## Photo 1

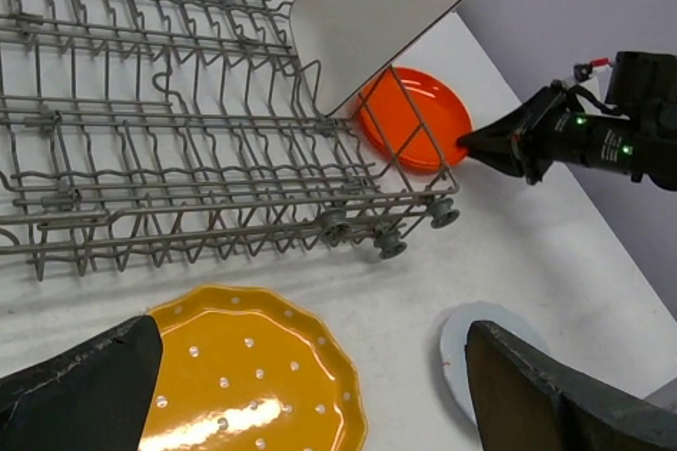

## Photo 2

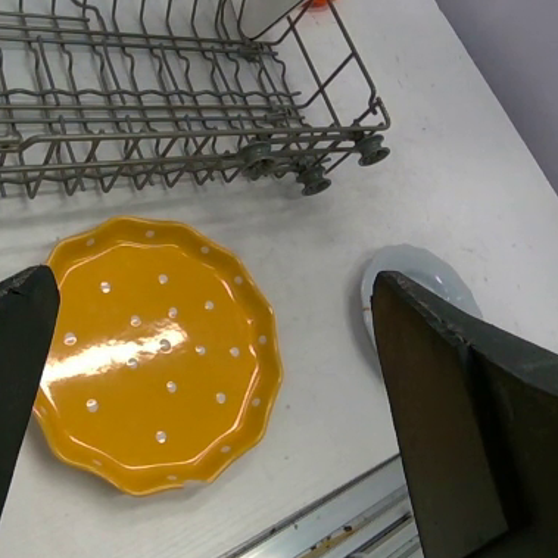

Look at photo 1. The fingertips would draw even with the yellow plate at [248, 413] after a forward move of 102 mm.
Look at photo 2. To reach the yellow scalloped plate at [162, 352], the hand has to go left.
